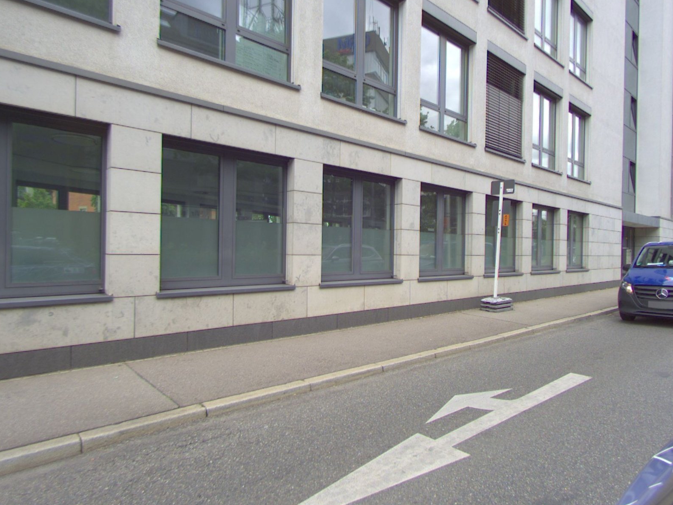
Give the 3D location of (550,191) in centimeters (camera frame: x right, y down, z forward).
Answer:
(660, -180, 1318)

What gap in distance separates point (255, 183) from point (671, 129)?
24.9 metres

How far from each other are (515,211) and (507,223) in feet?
8.45

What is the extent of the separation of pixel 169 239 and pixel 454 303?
6.58 metres

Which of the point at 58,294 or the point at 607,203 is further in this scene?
the point at 607,203

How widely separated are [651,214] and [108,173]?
24473 millimetres

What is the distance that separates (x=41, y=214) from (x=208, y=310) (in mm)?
2251

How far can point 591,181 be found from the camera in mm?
15593

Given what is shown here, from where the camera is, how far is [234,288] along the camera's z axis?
6025 mm

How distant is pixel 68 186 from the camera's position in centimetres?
488

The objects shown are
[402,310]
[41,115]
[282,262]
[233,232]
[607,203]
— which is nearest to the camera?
[41,115]

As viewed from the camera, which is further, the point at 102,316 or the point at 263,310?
the point at 263,310

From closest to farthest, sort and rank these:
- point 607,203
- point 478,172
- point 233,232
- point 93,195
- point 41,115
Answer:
point 41,115
point 93,195
point 233,232
point 478,172
point 607,203

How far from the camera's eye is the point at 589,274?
15.6 metres

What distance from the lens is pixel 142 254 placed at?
5.23 metres

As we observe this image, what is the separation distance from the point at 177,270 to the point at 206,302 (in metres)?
0.57

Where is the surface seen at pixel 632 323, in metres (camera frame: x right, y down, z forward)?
(6.49, 1.49, 9.45)

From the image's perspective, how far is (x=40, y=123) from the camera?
4.64m

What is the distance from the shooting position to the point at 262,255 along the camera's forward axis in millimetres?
6617

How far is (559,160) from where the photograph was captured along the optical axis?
14053 mm

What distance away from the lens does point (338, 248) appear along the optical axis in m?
7.69

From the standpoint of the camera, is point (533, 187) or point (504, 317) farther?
point (533, 187)

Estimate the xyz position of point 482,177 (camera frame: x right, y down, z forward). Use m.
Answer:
(3.64, -1.81, 10.60)
